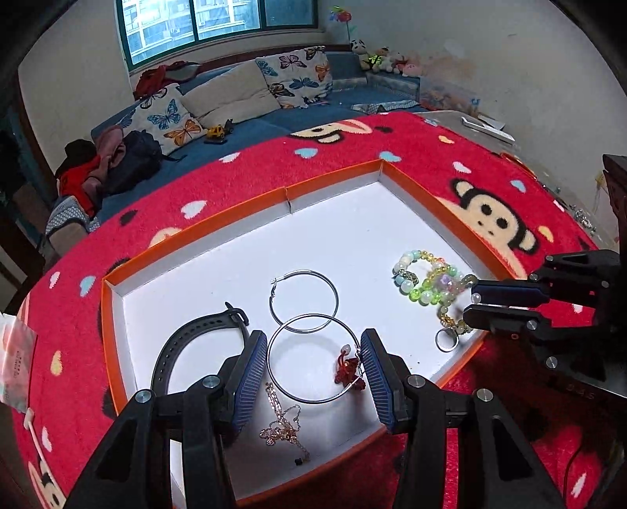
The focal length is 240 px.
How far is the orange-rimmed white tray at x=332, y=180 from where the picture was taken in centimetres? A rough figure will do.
about 22 cm
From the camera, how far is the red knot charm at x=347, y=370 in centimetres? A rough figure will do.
about 14 cm
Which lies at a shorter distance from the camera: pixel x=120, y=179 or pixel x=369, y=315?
pixel x=369, y=315
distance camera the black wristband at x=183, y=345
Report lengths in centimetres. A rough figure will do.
about 15 cm
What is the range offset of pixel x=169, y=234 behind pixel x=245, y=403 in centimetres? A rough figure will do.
about 14 cm
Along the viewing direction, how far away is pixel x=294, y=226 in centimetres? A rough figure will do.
about 21 cm
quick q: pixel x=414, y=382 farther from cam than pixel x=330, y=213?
no
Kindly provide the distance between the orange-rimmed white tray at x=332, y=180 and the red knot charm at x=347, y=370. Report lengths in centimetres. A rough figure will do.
about 17 cm
